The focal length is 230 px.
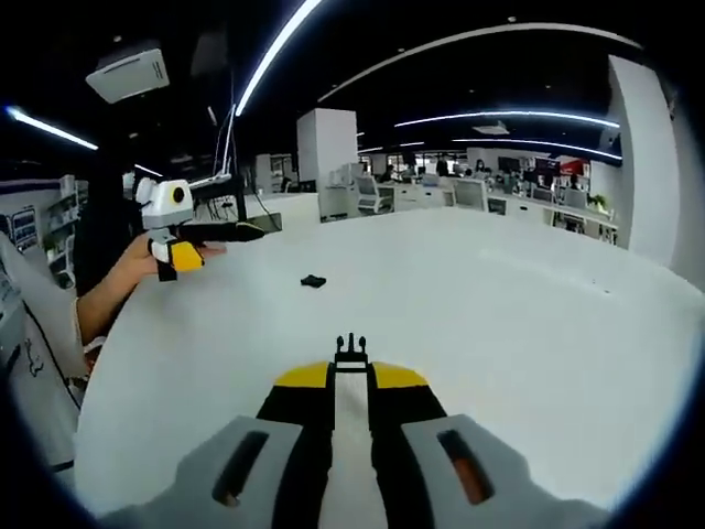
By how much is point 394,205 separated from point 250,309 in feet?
10.721

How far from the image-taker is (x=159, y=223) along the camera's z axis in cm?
23.3

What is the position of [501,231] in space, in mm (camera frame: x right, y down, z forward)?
(475, -103, 622)

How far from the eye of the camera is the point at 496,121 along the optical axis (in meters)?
3.582

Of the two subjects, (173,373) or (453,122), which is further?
(453,122)

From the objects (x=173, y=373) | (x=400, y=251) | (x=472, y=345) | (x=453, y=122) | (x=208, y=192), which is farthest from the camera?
(x=453, y=122)

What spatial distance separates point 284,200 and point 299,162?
11.705ft

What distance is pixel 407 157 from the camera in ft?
17.279

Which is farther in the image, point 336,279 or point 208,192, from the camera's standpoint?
point 208,192

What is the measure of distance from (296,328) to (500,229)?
28.17 inches

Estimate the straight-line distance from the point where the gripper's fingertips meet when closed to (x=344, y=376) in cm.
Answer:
5.4

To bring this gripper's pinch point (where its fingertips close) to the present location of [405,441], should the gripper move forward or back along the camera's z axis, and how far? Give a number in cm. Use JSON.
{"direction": "back", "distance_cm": 7.6}

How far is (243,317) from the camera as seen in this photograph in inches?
9.68

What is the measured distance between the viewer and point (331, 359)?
188mm

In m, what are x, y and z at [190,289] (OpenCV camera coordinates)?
(-0.261, 0.040, 0.309)

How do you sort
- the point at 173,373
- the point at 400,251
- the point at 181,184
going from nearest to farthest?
1. the point at 173,373
2. the point at 181,184
3. the point at 400,251

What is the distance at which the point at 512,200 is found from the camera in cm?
199.5

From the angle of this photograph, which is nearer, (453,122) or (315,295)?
(315,295)

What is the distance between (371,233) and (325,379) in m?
0.533

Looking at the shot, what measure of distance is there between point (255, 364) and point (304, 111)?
577.4cm

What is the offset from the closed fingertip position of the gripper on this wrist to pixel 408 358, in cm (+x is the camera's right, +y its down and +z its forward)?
(3.8, 2.7, 5.9)

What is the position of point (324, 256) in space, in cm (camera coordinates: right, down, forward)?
(-5.4, -1.6, 46.3)

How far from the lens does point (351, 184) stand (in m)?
4.029

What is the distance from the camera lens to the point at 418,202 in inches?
117.31

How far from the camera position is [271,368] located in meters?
0.173

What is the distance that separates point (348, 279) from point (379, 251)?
0.148 m

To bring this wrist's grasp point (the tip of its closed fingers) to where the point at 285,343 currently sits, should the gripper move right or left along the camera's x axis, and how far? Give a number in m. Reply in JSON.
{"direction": "left", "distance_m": 0.074}
